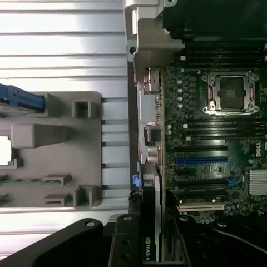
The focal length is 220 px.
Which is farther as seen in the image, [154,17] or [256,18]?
[256,18]

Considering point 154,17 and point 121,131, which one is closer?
point 154,17

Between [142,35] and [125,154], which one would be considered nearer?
[142,35]

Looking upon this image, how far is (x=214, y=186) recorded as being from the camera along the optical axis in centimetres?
38.1

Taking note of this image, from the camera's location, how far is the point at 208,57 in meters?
0.376

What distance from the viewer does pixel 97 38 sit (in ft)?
1.308

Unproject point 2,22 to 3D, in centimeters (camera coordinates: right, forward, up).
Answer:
(-23.6, 40.2, 20.0)

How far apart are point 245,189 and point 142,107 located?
27.3cm

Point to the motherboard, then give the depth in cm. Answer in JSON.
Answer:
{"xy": [226, 127], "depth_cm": 37.8}

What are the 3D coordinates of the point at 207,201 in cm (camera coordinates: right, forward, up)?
(13.2, 38.1, -12.0)

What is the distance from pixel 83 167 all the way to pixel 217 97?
0.267 m

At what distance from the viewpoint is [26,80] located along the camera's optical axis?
1.321 feet

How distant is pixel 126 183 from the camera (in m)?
0.402

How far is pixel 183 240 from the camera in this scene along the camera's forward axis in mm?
85

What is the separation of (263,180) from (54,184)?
1.192 ft

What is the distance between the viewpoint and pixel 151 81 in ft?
0.470

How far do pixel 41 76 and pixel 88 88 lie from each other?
88 millimetres

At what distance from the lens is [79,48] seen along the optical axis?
400mm
